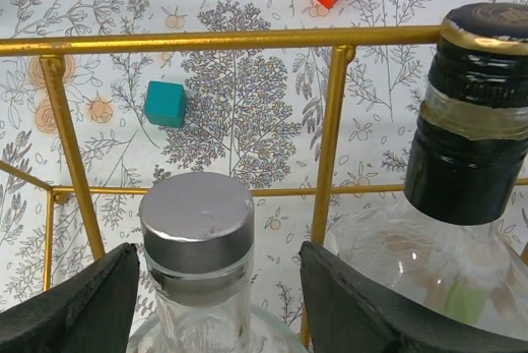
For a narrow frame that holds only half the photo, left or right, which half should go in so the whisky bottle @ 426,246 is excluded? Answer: Left.
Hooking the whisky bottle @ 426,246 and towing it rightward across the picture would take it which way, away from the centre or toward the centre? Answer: Away from the centre.
